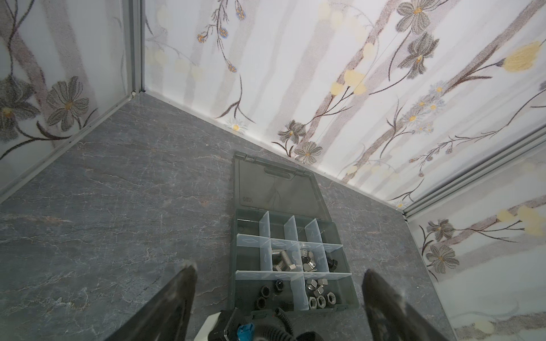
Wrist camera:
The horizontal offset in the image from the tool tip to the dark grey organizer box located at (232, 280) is 8.2 centimetres to the left.
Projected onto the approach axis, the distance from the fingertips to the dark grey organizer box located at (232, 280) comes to 16.3 centimetres.
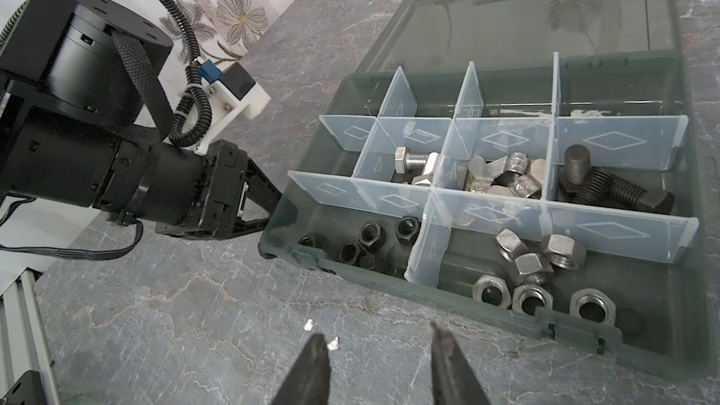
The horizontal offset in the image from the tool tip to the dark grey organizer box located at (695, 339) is 16.4 centimetres to the right.
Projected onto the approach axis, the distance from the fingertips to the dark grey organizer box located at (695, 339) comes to 5.8 centimetres.
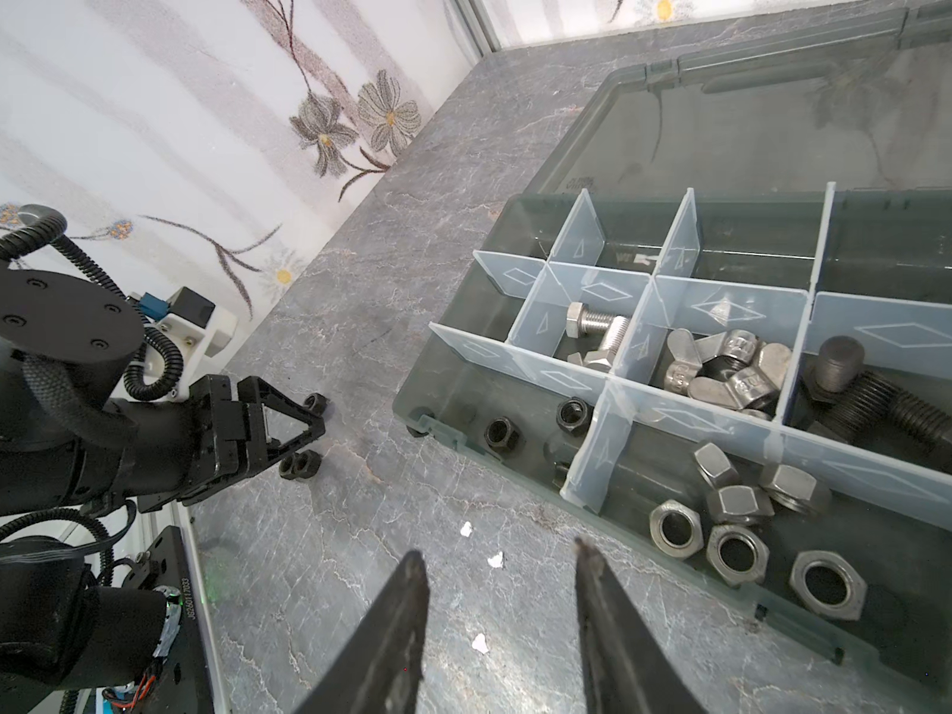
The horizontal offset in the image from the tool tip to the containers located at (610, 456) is 6.5 centimetres to the right.
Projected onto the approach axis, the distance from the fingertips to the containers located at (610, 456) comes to 11.3 centimetres.
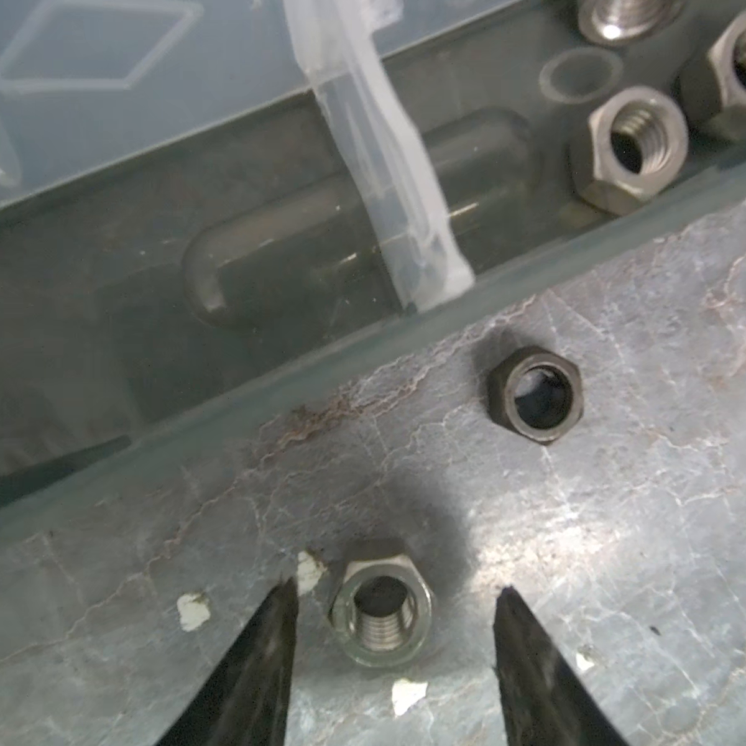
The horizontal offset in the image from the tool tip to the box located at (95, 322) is 7.2 centimetres to the left.
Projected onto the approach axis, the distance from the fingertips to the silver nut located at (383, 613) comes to 1.0 centimetres.
